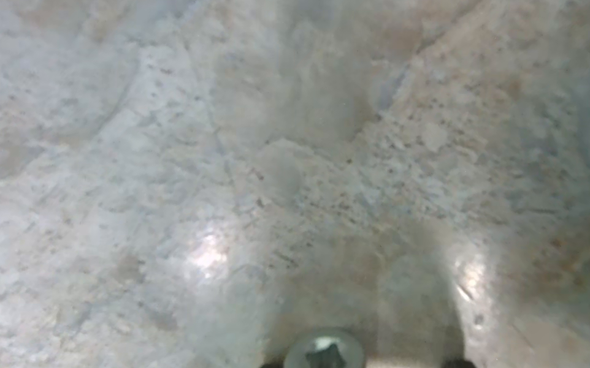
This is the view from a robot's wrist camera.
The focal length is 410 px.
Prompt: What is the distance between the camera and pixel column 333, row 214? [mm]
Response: approximately 84 millimeters

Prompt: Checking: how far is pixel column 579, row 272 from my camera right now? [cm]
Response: approximately 8.1 centimeters

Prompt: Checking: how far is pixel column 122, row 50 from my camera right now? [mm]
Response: approximately 79 millimeters

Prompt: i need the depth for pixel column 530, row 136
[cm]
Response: approximately 7.2 centimeters

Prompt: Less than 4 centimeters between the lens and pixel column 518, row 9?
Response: nope

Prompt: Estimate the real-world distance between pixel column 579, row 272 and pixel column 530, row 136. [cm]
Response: approximately 3.2 centimeters

